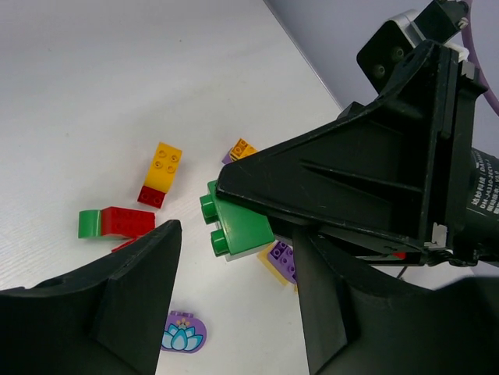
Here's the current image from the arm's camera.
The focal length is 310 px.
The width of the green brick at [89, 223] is 24 millimetres.
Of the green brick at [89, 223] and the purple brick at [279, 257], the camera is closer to the green brick.
